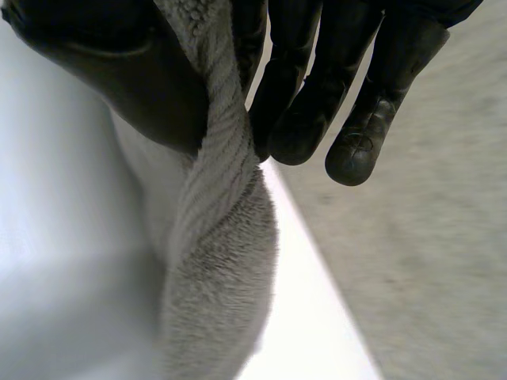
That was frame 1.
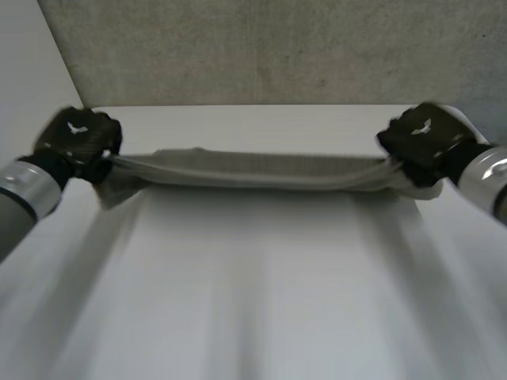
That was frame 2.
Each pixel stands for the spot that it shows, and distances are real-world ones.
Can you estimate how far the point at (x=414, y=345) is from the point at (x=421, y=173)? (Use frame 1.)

322 mm.

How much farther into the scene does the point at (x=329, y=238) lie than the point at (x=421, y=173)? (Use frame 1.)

93 mm.

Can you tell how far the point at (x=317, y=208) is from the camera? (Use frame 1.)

680 mm.

